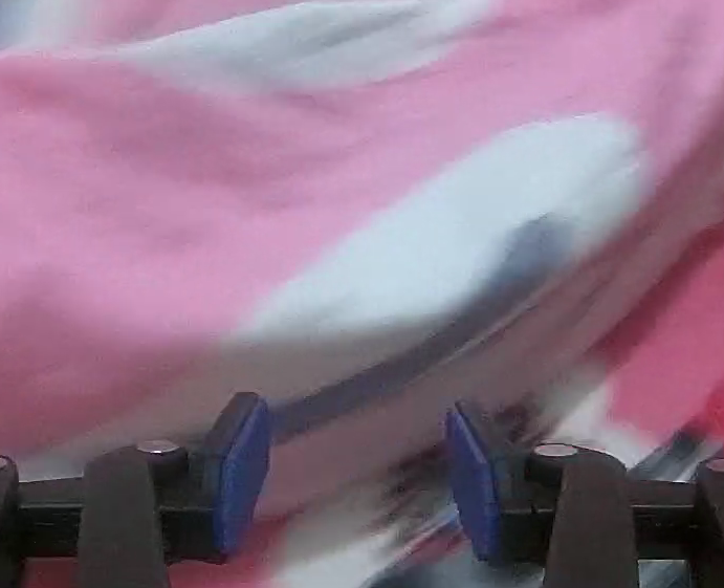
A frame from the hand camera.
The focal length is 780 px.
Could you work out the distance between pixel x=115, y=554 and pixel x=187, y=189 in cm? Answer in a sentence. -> They're about 27.7cm apart.
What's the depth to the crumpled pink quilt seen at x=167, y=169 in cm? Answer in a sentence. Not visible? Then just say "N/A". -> It's about 34.3cm away.
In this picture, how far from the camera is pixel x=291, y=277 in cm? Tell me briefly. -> Maybe 33.0cm.
